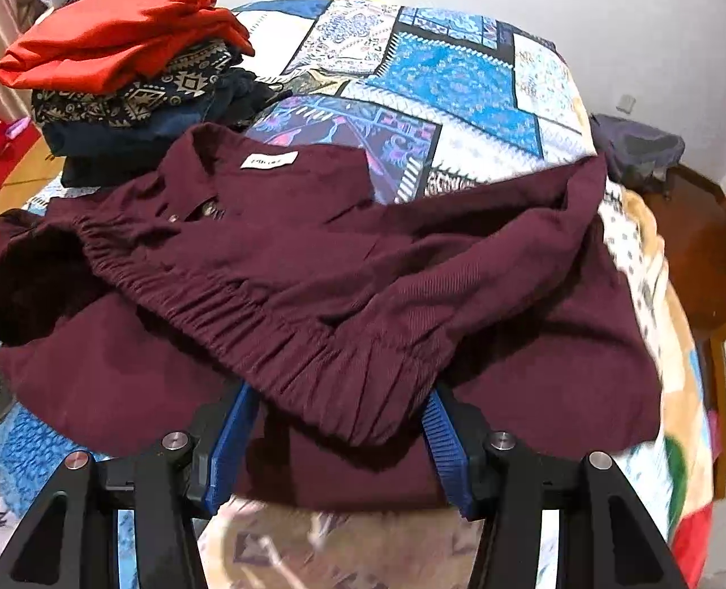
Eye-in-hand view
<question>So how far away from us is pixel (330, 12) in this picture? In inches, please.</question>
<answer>21.6 inches</answer>
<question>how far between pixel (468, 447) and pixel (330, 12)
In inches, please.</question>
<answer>30.9 inches</answer>
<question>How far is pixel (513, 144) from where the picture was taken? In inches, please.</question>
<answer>15.3 inches</answer>
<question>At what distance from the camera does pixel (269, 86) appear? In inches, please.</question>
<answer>18.7 inches</answer>
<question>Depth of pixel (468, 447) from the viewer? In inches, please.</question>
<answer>3.0 inches</answer>
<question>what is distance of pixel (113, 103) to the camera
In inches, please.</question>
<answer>9.7 inches</answer>
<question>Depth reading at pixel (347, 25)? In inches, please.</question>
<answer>20.7 inches</answer>
